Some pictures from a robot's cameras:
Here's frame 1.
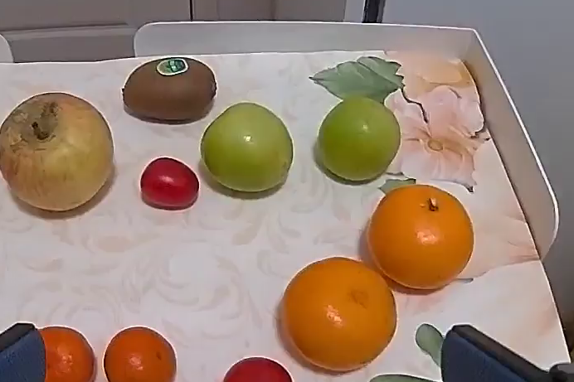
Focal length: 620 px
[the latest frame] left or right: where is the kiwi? Left
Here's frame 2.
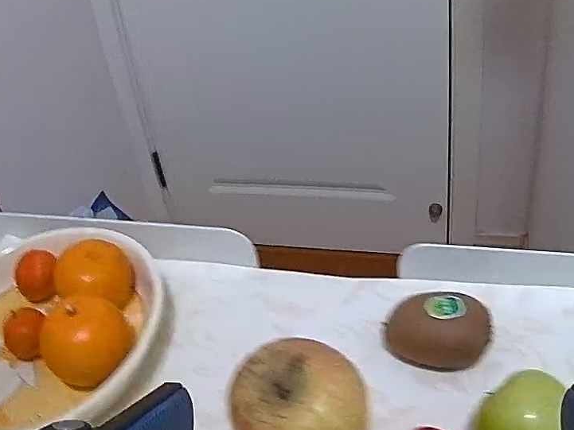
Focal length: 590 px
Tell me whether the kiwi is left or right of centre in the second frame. Right
